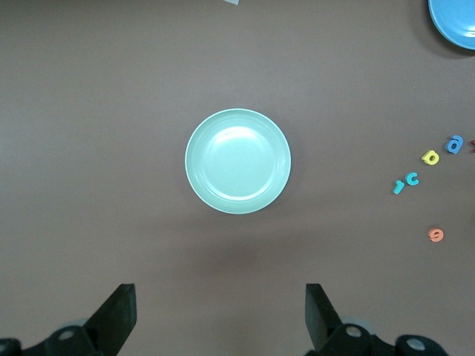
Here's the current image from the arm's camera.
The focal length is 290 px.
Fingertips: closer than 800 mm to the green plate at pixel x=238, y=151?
yes

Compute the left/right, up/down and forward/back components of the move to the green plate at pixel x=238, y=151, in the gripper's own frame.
7 mm to the right / 84 mm up / 400 mm forward

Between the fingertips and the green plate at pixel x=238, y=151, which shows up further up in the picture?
the green plate at pixel x=238, y=151

